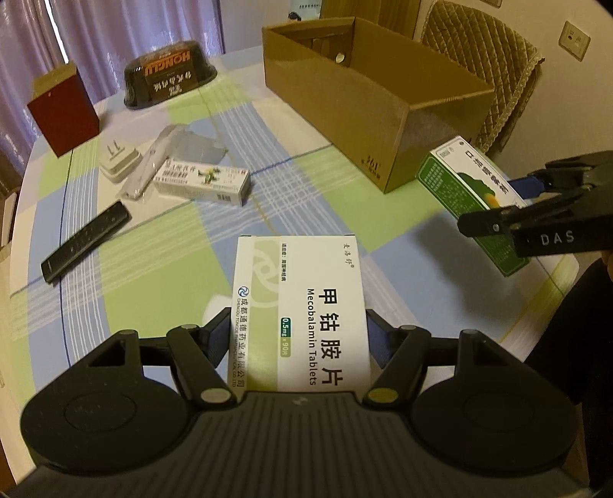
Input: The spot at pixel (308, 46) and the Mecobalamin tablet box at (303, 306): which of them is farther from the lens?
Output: the spot at pixel (308, 46)
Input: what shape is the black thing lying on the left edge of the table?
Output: It's a long, thin rectangular bar.
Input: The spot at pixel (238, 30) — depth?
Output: 97.7 centimetres
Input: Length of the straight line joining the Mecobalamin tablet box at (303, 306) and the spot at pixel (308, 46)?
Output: 51.3 centimetres
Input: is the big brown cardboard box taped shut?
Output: No, it's open.
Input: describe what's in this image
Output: A black gripper holds a white medicine box over a striped tablecloth with an open cardboard box and several small items on it, while another gripper on the right holds a green and white box.
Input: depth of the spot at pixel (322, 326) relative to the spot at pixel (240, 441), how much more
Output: 8.8 centimetres
